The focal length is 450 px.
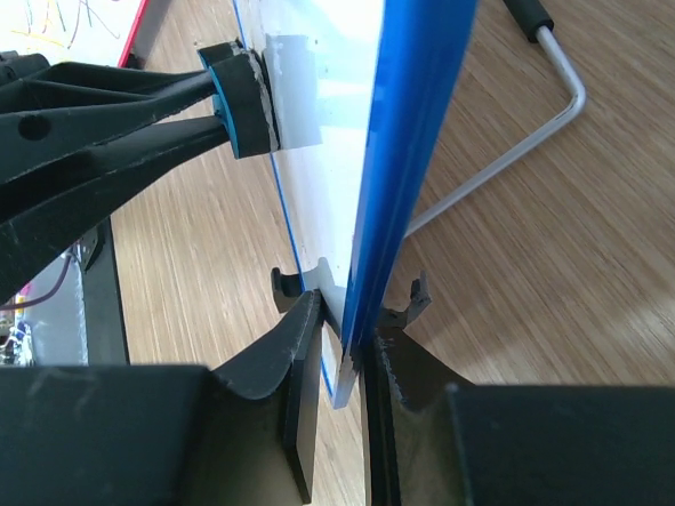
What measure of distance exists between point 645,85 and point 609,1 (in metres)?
0.036

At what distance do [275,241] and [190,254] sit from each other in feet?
0.419

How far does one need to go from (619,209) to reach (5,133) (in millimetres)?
195

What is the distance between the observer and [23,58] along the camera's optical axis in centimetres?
17.7

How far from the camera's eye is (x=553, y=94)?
16.6 cm

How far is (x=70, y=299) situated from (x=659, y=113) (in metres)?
0.707

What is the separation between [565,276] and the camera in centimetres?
15.6

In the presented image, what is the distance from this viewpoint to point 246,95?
164 millimetres

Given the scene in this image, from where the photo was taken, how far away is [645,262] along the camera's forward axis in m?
0.138

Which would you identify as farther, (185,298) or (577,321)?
(185,298)

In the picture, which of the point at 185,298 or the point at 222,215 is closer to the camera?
the point at 222,215

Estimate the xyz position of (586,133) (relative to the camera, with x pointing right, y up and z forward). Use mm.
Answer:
(89, 43, 156)

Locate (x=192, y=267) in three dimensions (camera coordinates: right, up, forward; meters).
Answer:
(-0.122, -0.012, 0.379)

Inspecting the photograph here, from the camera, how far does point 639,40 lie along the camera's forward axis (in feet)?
0.480

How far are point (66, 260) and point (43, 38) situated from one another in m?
0.292

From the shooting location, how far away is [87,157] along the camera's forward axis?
16.0 centimetres

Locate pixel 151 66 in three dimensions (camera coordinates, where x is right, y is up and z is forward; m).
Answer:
(-0.216, 0.216, 0.519)

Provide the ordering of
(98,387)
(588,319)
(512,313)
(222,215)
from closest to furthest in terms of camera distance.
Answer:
(98,387) → (588,319) → (512,313) → (222,215)

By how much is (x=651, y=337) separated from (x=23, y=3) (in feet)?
2.292

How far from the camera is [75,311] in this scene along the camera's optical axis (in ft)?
2.033

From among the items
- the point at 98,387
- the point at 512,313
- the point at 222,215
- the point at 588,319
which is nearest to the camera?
the point at 98,387

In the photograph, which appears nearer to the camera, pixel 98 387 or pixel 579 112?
pixel 98 387

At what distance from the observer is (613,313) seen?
0.144m
